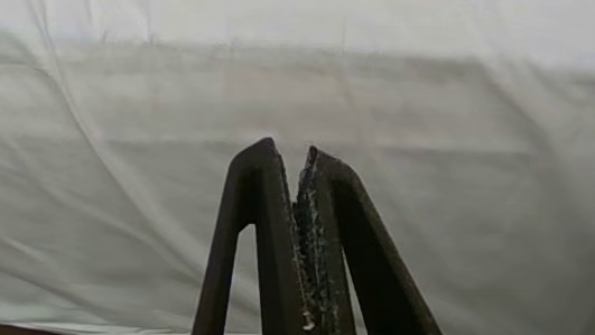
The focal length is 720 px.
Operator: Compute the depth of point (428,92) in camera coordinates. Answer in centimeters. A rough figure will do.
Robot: 40 cm
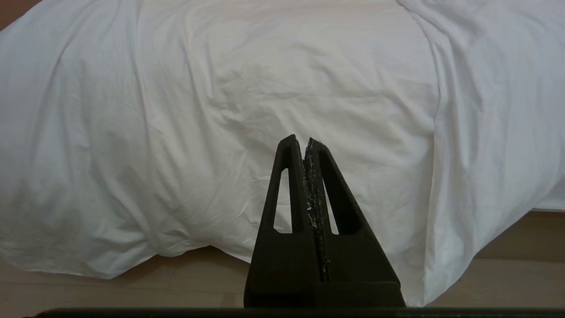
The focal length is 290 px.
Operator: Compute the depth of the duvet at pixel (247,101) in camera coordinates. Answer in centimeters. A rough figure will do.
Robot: 43 cm
